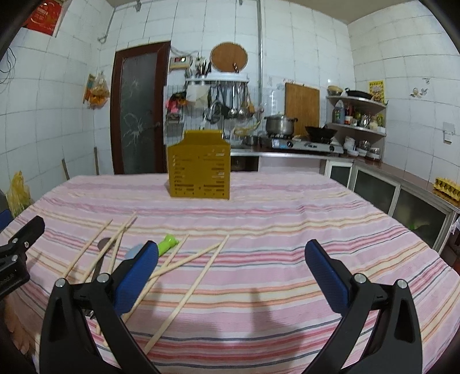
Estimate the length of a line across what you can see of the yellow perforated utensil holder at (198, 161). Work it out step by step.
Physical size ≈ 15.1 cm
Opposite edges: (168, 164), (230, 164)
Apparent size = 230 - 168 = 62 px
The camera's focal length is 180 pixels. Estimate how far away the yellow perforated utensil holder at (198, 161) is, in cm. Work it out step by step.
Depth = focal length * physical size / apparent size = 180 * 15.1 / 62 = 43.8 cm
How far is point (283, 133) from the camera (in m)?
1.331
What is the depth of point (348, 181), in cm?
137.1
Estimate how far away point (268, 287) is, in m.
0.182
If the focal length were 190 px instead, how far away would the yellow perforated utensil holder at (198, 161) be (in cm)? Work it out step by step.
Depth = focal length * physical size / apparent size = 190 * 15.1 / 62 = 46.3 cm
